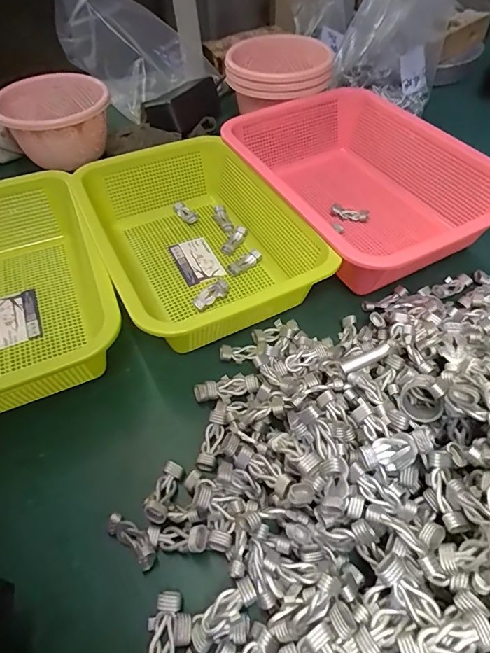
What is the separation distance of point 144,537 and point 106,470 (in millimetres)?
65

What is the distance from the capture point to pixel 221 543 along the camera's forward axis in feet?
0.924

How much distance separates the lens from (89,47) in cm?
65.5

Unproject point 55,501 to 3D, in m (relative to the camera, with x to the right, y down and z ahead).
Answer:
(-0.138, 0.126, 0.314)

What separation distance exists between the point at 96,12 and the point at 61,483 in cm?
62.8

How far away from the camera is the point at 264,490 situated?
0.303 metres

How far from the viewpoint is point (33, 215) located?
451mm

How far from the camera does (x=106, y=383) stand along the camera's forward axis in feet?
1.237

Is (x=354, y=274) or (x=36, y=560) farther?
(x=354, y=274)

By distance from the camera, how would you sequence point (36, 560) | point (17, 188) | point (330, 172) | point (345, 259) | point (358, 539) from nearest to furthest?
point (358, 539), point (36, 560), point (345, 259), point (17, 188), point (330, 172)

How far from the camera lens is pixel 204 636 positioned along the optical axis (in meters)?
0.255

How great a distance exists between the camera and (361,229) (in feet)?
1.782

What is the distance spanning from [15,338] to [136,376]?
12.6 centimetres

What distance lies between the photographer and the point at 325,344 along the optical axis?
38.3 centimetres

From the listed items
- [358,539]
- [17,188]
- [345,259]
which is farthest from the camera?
[17,188]

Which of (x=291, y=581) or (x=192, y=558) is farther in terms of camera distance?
(x=192, y=558)

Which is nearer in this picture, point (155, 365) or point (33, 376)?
point (33, 376)

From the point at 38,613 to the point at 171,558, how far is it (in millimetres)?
85

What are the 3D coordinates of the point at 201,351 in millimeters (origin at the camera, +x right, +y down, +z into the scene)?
(-40, 22, 385)

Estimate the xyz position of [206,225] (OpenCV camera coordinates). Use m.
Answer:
(-0.046, -0.122, 0.491)

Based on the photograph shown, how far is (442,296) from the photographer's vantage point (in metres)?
0.418

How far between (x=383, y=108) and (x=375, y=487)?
0.480m

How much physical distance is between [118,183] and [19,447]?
0.292m
